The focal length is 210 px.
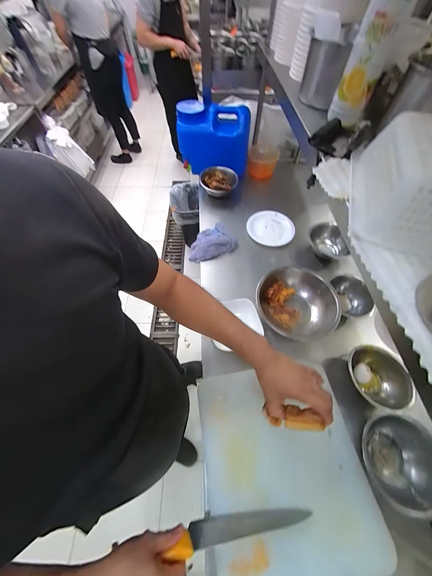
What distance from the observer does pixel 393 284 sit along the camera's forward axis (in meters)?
0.244

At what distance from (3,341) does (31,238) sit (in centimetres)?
8.7

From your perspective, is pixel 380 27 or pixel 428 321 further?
pixel 380 27

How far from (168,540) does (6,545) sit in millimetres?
325

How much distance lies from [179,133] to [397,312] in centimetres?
102.2

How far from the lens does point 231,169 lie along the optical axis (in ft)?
3.115

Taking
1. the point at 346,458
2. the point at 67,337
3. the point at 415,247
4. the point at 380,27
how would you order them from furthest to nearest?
1. the point at 346,458
2. the point at 380,27
3. the point at 415,247
4. the point at 67,337

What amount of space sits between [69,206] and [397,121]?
441 millimetres

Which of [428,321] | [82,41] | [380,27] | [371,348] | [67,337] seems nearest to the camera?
[67,337]

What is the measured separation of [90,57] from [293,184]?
197.3cm

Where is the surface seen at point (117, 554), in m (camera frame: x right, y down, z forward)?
(-0.152, 0.412, 0.325)

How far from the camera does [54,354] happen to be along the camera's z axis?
0.186 meters

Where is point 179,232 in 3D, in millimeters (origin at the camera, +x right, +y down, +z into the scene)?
(-348, -535, 2008)

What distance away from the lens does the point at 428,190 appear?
0.740ft

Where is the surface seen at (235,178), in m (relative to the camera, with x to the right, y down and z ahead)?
(0.086, -0.481, 0.919)

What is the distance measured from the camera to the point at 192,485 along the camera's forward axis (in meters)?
1.165

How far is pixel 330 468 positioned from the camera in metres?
0.463

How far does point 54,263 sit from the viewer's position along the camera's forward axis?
195 mm

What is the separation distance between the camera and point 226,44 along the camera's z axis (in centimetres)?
78.6

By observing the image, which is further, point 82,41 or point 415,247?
point 82,41

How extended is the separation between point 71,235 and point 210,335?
31.5 cm

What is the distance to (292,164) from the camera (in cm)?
108.8

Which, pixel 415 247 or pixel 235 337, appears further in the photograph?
pixel 235 337
